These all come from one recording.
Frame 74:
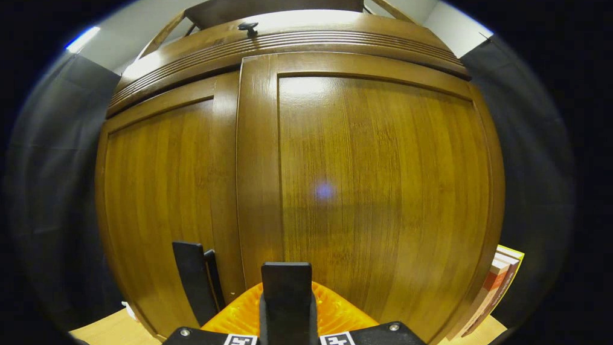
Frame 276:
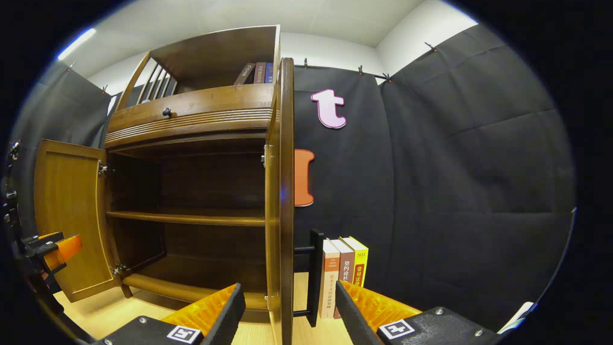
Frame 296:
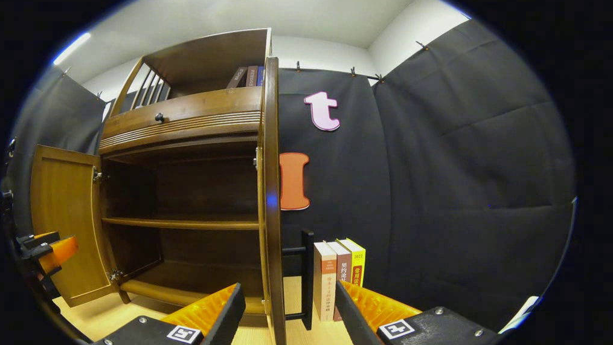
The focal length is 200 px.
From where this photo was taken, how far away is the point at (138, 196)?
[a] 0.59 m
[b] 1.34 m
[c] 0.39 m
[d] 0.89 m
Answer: [a] 0.59 m
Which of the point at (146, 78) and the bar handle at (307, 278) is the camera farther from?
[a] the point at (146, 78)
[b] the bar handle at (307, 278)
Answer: [a] the point at (146, 78)
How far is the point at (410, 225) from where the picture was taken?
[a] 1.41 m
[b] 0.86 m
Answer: [b] 0.86 m
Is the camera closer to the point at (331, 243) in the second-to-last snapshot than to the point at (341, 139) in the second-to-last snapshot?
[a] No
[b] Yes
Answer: [b] Yes
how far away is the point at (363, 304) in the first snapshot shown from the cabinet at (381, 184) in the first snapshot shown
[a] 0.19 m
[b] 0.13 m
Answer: [b] 0.13 m
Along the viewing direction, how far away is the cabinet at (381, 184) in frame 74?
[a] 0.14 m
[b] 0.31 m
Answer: [a] 0.14 m
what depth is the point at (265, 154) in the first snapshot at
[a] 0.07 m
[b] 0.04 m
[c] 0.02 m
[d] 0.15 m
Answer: [d] 0.15 m
